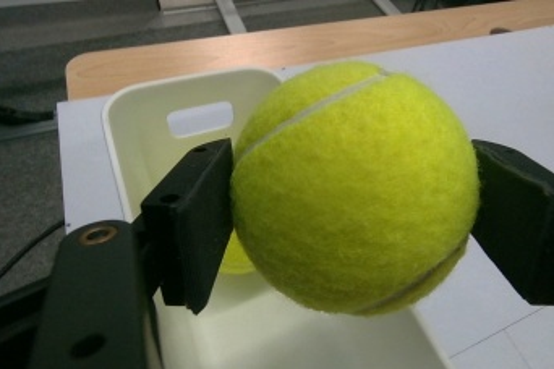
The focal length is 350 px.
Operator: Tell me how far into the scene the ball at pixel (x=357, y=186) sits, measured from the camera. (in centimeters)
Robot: ~7.8 cm
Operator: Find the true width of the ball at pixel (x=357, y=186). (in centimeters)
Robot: ~6.7 cm
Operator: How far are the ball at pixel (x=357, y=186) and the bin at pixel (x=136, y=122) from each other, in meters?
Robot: ~0.175 m
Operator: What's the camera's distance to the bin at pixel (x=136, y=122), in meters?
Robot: ~0.203 m
